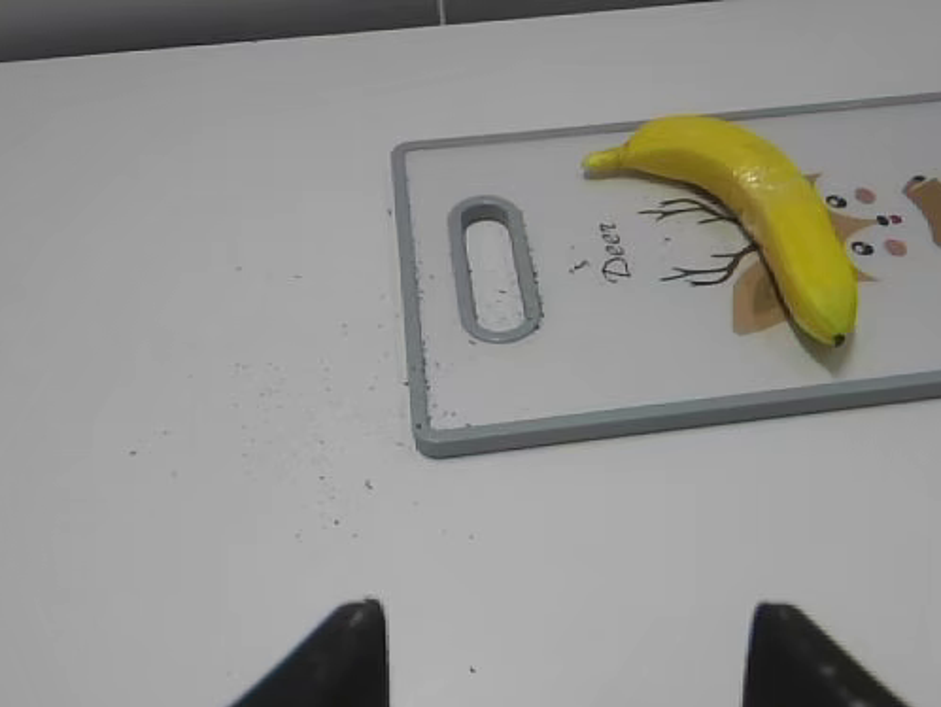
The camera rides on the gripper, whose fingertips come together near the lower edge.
<question>In this image, is the board at 562,360 less than 70 centimeters from the tips of the fingers? (yes/no)</question>
<answer>yes</answer>
